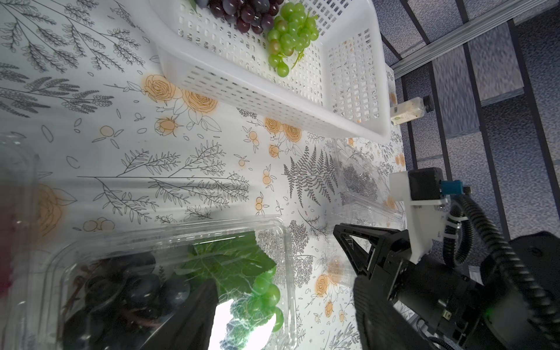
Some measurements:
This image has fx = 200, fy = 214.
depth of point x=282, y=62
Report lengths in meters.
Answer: The depth is 0.294 meters.
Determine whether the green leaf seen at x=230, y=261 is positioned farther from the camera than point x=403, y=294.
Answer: nope
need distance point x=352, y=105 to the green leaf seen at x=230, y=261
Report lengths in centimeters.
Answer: About 31.3 centimeters apart.
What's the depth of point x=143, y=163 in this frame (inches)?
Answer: I'd say 7.4 inches.
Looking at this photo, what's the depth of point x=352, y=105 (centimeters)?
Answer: The camera is 35.5 centimeters from point x=352, y=105.
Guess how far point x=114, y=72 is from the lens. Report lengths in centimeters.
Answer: Around 18.4 centimeters.
